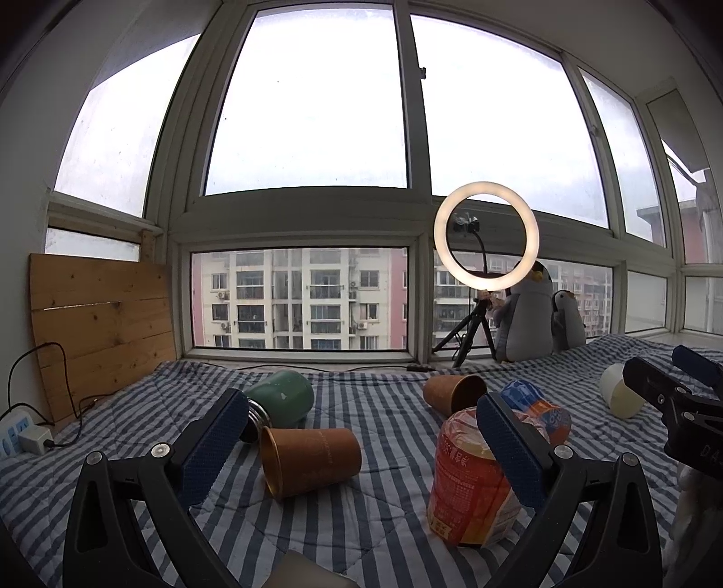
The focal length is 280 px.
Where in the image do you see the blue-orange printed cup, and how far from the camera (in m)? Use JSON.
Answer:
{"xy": [538, 407], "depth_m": 0.258}

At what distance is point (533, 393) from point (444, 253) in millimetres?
420

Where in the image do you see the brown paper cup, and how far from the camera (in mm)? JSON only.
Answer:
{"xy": [312, 462], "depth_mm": 208}

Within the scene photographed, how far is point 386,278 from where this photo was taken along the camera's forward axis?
74.5cm

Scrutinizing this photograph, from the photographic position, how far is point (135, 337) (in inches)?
18.77

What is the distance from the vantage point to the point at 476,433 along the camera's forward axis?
159 millimetres

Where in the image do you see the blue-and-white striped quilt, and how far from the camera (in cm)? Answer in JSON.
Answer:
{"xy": [384, 407], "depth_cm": 42.3}

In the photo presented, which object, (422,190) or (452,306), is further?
(452,306)

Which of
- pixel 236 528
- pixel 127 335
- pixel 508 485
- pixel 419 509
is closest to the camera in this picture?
pixel 508 485

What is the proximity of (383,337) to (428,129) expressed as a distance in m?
0.641

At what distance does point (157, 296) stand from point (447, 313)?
78.7 cm

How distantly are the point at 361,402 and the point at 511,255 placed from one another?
58.7 centimetres

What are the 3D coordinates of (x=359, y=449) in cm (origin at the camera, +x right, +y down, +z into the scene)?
(-0.3, 13.3, 23.9)

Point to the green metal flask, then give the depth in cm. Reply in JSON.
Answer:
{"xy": [280, 398], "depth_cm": 31.9}

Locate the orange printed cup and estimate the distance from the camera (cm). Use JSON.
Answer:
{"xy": [470, 493], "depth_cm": 13.8}

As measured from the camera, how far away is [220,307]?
2.377ft

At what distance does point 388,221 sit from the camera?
674 mm

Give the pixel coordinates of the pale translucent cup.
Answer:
(619, 398)

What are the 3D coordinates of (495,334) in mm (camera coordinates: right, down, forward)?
(368, 72, 709)

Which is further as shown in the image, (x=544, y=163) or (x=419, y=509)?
(x=544, y=163)

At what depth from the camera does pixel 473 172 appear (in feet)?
2.376

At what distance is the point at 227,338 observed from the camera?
735 millimetres

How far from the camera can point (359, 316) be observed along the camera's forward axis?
75.2 cm
